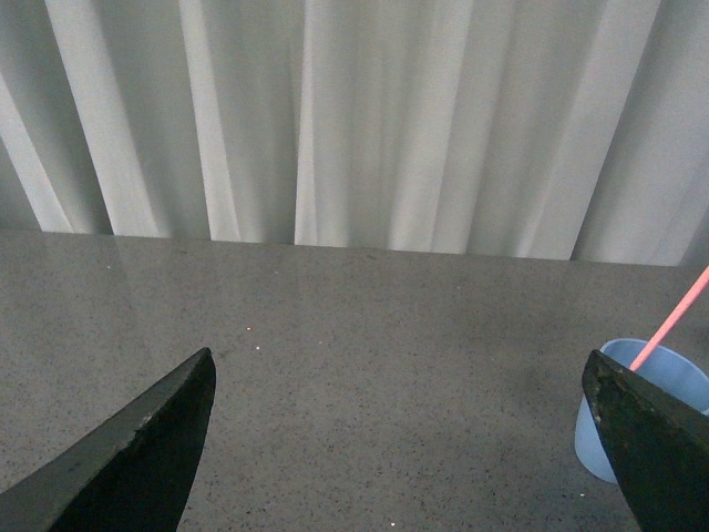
Behind point (140, 492), at a greater camera distance, sits point (273, 454), by 30.5cm.
The distance from the camera to point (252, 241) is 69.2cm.
The depth at point (149, 191) is 64.1cm.
The 3D distance between point (273, 454) and point (140, 492) comes to 32.9cm.
The Euclidean distance from point (509, 283) to point (149, 191) measures 53.5cm.
Straight-line distance, point (252, 241) to point (144, 156): 19.1cm.
The camera sees point (509, 283) at a depth of 62.4cm.
